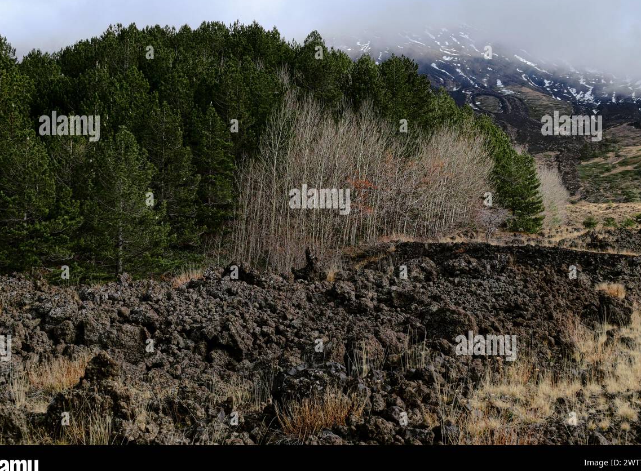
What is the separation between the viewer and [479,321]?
29.7 ft

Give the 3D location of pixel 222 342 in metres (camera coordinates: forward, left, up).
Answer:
(7.82, 1.56, -1.70)

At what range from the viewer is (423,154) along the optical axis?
3615 cm

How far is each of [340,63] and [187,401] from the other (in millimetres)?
37965

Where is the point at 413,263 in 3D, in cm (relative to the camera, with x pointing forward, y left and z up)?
(1631, -310, -93)

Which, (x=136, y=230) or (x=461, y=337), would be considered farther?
(x=136, y=230)

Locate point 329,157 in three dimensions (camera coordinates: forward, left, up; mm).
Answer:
(31190, -576, 4998)

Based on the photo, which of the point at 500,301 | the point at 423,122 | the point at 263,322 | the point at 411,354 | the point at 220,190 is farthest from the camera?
the point at 423,122

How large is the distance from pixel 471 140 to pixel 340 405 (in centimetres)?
3930

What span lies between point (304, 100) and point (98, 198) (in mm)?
17550

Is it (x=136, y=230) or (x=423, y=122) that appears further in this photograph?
(x=423, y=122)

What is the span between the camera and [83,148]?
75.3 ft

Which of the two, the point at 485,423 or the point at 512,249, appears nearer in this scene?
the point at 485,423

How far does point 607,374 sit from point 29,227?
781 inches

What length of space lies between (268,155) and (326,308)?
70.6 feet

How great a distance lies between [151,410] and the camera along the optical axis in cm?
519

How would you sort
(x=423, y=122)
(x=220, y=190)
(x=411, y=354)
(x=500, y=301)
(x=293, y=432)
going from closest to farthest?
1. (x=293, y=432)
2. (x=411, y=354)
3. (x=500, y=301)
4. (x=220, y=190)
5. (x=423, y=122)

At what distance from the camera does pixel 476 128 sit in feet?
149

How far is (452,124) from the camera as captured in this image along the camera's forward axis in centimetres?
4234

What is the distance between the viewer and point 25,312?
9.39 metres

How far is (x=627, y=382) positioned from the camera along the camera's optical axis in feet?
22.0

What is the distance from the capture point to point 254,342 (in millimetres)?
8340

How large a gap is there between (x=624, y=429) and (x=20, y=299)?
10865 millimetres
